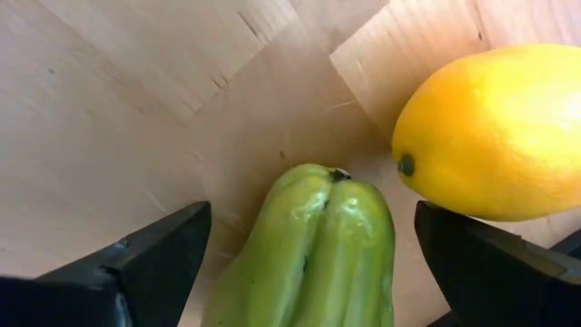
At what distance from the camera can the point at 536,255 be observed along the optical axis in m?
0.067

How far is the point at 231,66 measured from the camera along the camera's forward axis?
0.296 ft

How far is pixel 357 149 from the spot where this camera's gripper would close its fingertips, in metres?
0.029

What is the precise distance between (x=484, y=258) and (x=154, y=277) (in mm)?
86

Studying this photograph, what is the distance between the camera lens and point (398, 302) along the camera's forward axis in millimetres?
170

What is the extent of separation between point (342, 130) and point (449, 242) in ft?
0.167

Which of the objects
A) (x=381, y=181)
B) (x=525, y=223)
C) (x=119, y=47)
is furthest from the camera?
(x=525, y=223)

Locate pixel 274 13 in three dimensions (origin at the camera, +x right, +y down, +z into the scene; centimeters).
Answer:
(-0.4, -4.4, 8.6)

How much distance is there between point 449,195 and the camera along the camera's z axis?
82 millimetres

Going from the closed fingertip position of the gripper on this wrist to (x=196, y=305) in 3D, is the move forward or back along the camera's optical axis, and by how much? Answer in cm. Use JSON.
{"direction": "forward", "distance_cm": 2.8}

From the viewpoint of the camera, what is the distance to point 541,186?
0.233ft

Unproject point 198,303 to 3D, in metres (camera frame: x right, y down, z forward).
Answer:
(-0.043, 0.065, 0.137)

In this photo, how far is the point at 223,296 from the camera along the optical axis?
0.095 m

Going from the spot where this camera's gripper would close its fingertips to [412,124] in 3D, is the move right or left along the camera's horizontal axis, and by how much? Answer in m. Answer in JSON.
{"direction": "right", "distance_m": 0.026}

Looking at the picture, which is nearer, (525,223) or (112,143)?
(112,143)

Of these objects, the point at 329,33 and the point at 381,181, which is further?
the point at 381,181

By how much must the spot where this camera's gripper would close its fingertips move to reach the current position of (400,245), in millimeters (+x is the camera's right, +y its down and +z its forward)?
(45, 22, 37)

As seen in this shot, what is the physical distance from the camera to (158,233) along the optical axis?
3.00 inches

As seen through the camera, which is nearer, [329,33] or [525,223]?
[329,33]

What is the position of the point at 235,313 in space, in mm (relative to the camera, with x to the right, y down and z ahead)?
(-16, 43, 85)

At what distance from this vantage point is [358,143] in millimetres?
113

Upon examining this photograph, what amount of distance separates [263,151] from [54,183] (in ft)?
0.228

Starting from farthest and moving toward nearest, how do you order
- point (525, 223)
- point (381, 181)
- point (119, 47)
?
point (525, 223) > point (381, 181) > point (119, 47)

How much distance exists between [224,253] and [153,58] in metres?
0.080

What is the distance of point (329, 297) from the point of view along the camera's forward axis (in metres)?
0.078

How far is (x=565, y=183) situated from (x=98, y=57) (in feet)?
0.409

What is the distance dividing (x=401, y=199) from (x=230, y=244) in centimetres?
7.7
